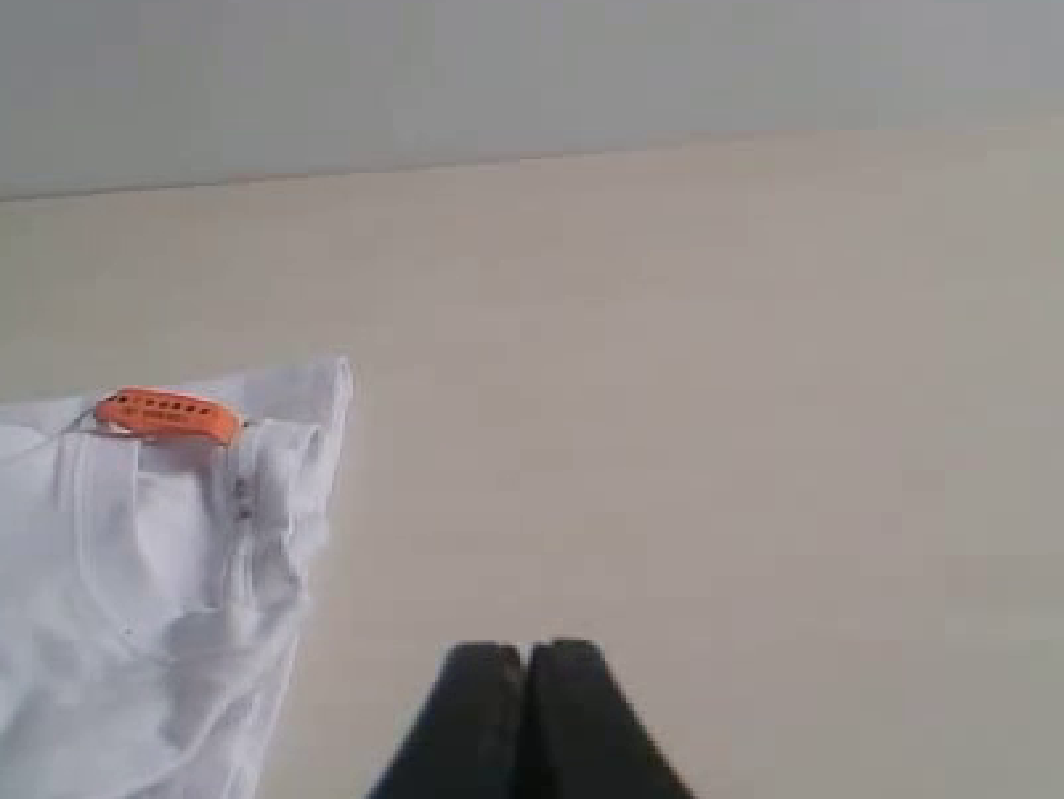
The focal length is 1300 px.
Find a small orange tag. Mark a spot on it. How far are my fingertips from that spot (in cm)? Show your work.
Where the fingertips would meet: pixel (532, 747), depth ≈ 12.0 cm
Small orange tag: pixel (144, 412), depth ≈ 45.3 cm
Ahead = object depth - fingertip depth = 45.3 - 12.0 = 33.3 cm
Right of the fingertips ≈ -13.0 cm
Down from the fingertips ≈ -2.2 cm
Distance = √(ahead² + right² + down²) = √(33.3² + (-13.0)² + (-2.2)²) = 35.8 cm
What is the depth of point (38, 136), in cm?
68.9
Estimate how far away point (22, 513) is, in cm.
42.9
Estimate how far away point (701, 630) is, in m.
0.38
